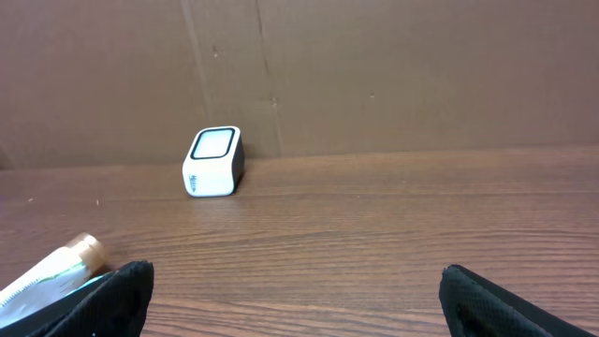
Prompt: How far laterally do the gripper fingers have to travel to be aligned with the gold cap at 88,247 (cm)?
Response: Left: 24.9 cm

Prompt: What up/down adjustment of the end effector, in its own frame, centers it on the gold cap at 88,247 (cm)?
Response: Down: 16.4 cm

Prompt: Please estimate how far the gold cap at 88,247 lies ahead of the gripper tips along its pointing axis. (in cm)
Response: 21.1 cm

